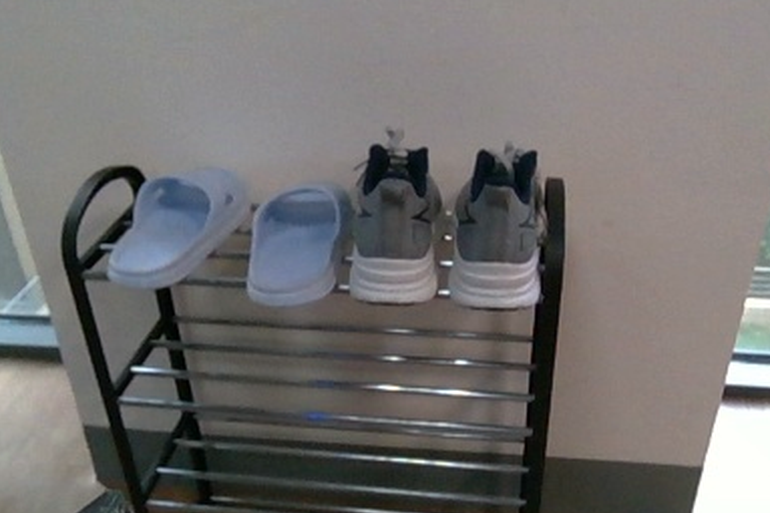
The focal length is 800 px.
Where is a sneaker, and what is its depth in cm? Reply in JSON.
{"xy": [499, 206], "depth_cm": 68.1}
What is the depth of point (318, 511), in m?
1.187
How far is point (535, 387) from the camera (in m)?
0.800
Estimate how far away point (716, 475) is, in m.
1.242
